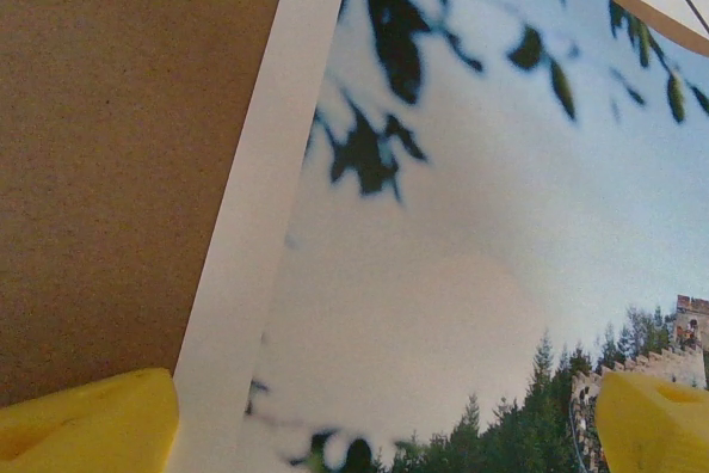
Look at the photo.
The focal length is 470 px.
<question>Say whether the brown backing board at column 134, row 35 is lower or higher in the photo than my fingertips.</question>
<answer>higher</answer>
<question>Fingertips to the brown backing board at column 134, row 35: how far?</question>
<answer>~3.8 in</answer>
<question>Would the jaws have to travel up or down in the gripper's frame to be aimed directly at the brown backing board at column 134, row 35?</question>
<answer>up</answer>
